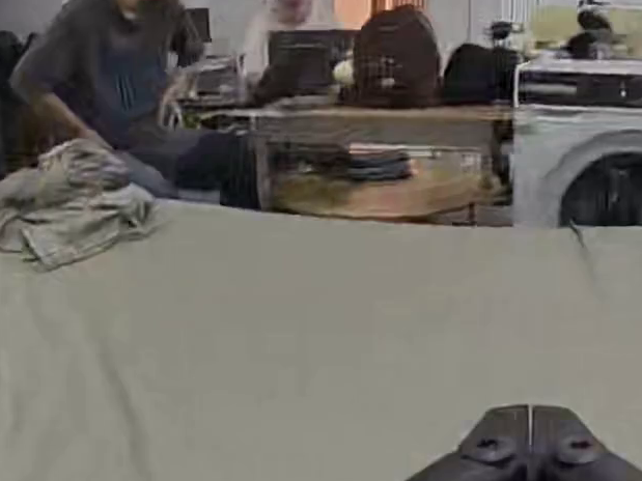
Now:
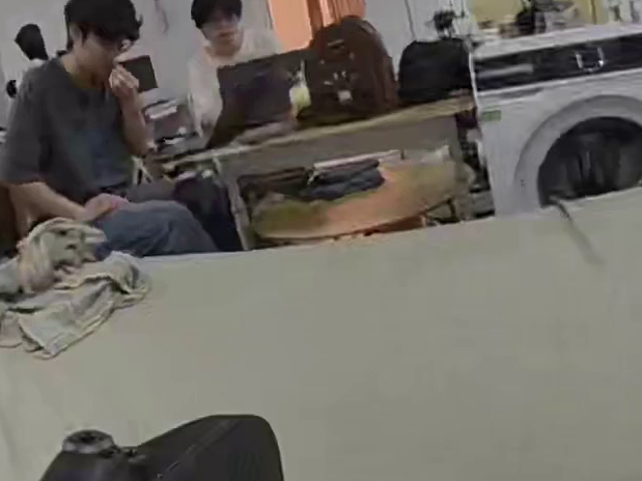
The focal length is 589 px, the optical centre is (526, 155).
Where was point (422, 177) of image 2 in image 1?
[449, 179]
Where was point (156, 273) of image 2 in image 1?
[167, 214]
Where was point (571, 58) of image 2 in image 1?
[617, 88]
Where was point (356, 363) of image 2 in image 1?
[342, 338]
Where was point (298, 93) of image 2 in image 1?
[342, 70]
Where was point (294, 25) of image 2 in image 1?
[355, 7]
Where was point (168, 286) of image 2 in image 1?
[177, 229]
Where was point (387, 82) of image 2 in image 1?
[432, 77]
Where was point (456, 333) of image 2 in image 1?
[447, 330]
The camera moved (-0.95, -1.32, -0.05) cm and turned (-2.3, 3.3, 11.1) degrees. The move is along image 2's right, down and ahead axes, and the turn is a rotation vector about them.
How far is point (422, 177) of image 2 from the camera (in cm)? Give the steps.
Match in image 1: (449, 179)
Lens distortion: small
Without the rotation = (449, 179) rotated by (2.3, -3.3, -11.1) degrees = (418, 173)
Parallax in x = 418 - 422 = -4 px, too small to triangulate
Estimated depth: about 203.2 cm
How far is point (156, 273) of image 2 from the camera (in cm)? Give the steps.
Match in image 1: (167, 214)
Lens distortion: too large to triangulate
Estimated depth: about 101.2 cm
